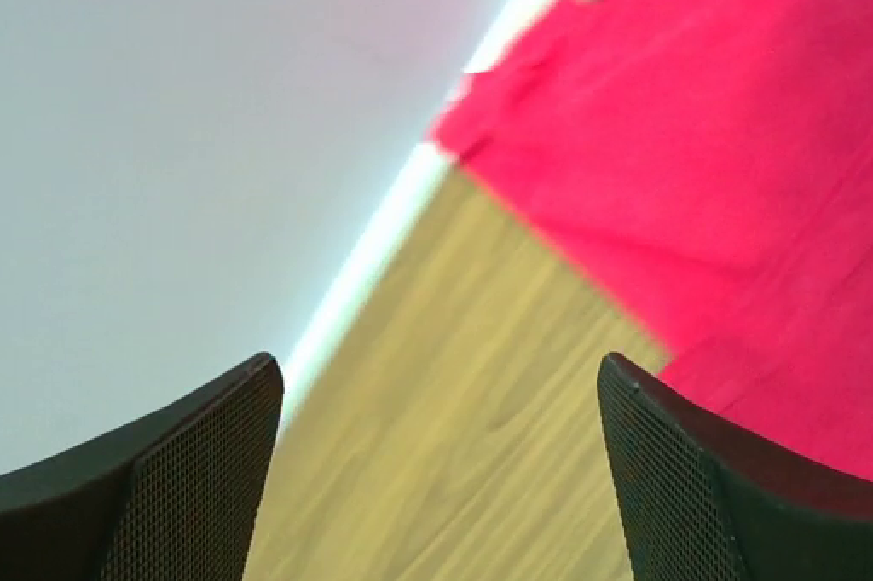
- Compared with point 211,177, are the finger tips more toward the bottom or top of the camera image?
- bottom
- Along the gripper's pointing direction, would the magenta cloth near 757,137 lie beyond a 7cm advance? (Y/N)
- Y
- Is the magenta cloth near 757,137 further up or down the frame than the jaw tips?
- up
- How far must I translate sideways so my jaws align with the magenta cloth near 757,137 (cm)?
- 12cm to the right
